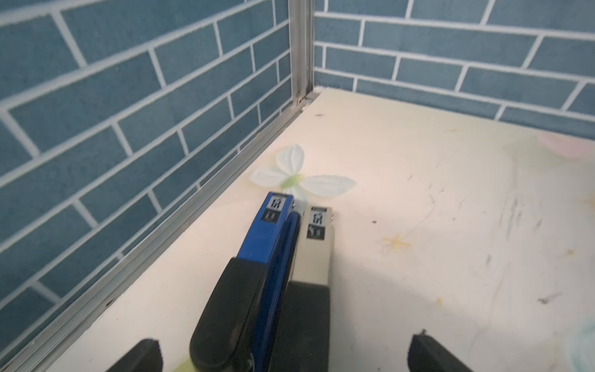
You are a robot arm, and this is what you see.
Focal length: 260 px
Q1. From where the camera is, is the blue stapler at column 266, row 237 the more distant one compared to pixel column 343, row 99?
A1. No

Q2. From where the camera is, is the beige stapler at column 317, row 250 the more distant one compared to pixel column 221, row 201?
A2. No

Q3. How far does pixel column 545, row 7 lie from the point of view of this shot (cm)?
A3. Somewhere near 31.3 cm.

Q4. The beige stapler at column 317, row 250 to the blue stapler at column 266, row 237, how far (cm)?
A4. About 4.0 cm, straight-line.

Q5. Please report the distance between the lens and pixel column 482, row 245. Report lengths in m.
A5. I'd say 0.240 m.

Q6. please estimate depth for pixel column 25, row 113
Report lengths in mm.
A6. 178 mm.

